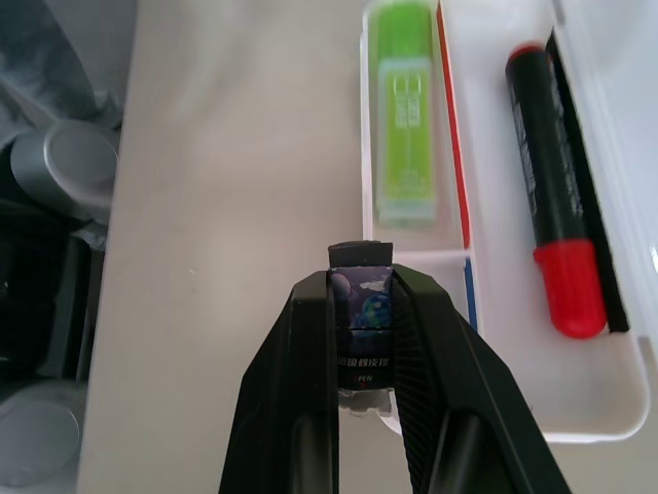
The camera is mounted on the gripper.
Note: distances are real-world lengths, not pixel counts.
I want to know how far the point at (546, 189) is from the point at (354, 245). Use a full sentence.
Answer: A straight line from the point at (546, 189) to the point at (354, 245) would be 4.0 in long.
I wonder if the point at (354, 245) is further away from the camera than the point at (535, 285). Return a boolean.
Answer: False
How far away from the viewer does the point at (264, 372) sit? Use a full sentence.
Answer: The point at (264, 372) sits 2.7 in from the camera.
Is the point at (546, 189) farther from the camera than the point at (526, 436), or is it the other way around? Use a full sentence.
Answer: Of the two, the point at (546, 189) and the point at (526, 436), the farther is the point at (546, 189).
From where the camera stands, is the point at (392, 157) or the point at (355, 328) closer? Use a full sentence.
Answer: Measured from the camera, the closer of the point at (392, 157) and the point at (355, 328) is the point at (355, 328).
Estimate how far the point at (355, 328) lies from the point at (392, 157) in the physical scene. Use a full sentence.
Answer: The distance from the point at (392, 157) to the point at (355, 328) is 4.0 in.
